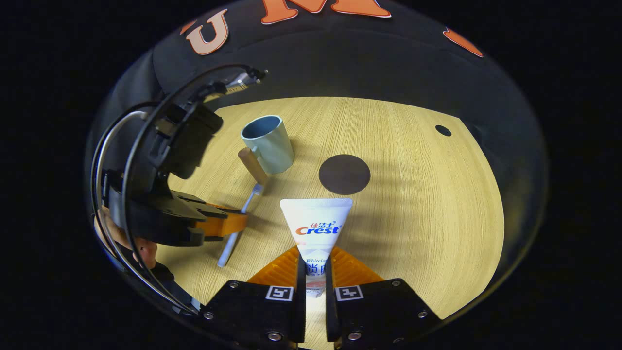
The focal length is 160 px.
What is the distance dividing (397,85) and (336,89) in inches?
6.05

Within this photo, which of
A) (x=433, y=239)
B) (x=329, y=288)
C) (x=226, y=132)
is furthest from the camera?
(x=226, y=132)

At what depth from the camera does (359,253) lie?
144mm

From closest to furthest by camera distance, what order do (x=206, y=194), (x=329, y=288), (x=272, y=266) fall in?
(x=329, y=288)
(x=272, y=266)
(x=206, y=194)

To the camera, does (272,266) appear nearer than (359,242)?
Yes

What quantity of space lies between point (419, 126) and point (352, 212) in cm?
25.7

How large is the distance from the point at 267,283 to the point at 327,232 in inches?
2.10

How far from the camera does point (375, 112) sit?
29.7 centimetres

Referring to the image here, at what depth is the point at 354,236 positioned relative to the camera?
0.16 meters

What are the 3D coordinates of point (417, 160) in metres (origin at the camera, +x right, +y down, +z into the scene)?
(0.166, -0.033, 0.203)

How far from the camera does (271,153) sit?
0.20 meters

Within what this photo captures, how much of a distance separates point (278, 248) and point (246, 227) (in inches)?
2.15

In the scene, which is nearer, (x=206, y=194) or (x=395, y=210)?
(x=395, y=210)

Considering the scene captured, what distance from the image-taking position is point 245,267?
150mm

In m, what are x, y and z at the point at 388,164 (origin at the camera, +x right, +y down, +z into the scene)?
(0.112, -0.025, 0.208)

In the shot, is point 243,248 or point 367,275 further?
point 243,248

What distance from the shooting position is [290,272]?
84 millimetres

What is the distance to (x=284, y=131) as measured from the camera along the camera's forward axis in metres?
0.20

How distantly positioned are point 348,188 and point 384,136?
0.450 feet

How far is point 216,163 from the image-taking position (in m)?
0.27

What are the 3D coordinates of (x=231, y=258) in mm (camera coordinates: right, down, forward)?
(-105, 117, 156)

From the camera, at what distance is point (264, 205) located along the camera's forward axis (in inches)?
7.81

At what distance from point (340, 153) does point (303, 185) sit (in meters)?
0.08
